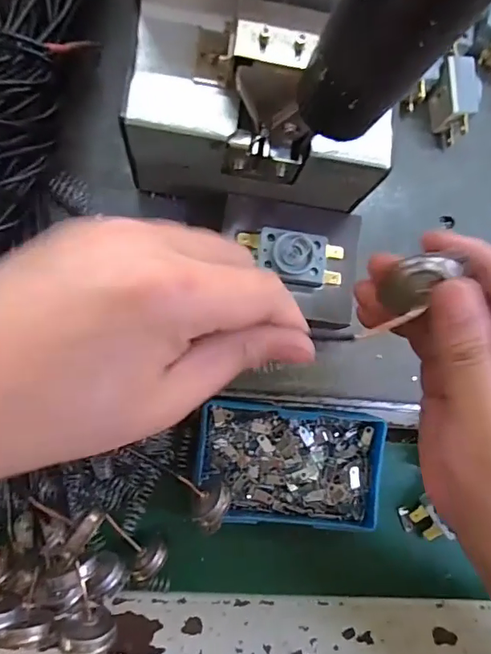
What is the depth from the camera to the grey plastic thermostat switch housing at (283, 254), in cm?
26.4
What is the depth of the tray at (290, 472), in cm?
29.8
